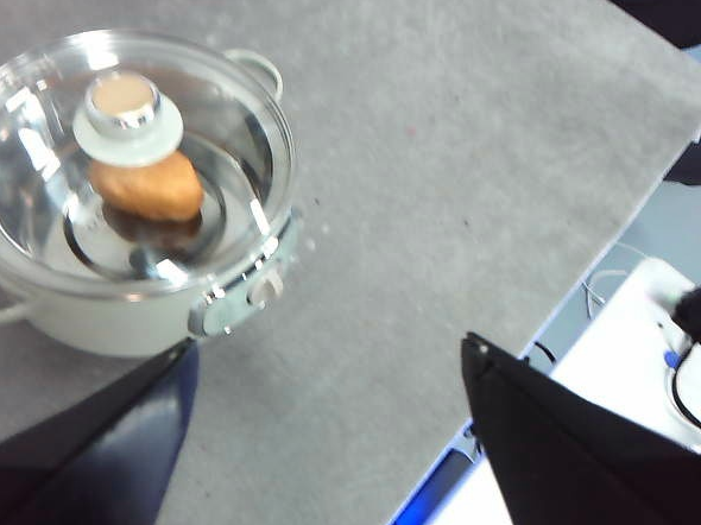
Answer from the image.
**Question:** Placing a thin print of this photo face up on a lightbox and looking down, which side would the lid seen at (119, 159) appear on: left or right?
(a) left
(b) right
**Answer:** a

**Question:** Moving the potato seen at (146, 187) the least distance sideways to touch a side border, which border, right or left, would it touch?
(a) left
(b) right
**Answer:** a

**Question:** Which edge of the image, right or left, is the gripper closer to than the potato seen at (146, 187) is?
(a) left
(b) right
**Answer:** b

